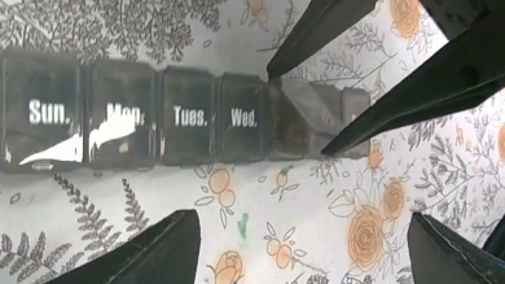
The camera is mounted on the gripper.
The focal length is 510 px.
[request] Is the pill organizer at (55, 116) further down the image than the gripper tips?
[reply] No
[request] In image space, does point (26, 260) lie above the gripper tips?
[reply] No
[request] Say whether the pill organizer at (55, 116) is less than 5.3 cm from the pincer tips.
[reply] No
